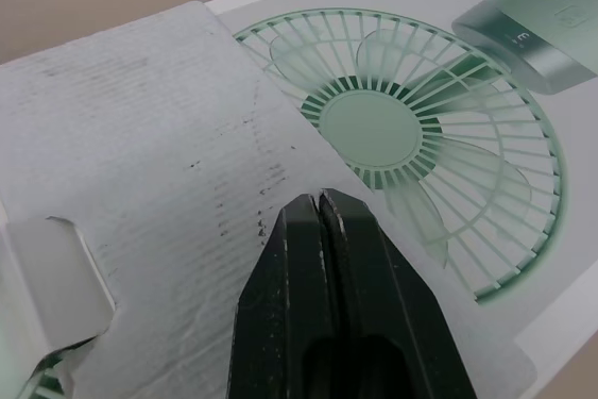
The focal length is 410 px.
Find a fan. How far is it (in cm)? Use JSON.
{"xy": [429, 121], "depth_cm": 12.7}
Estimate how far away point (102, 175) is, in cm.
10.3
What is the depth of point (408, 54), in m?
0.14
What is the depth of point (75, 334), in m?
0.08
